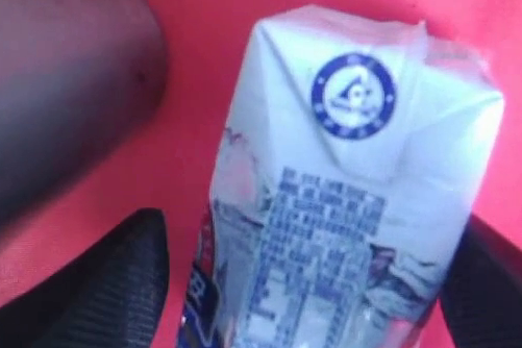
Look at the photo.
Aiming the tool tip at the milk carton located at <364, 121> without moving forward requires 1 cm right and 4 cm up.
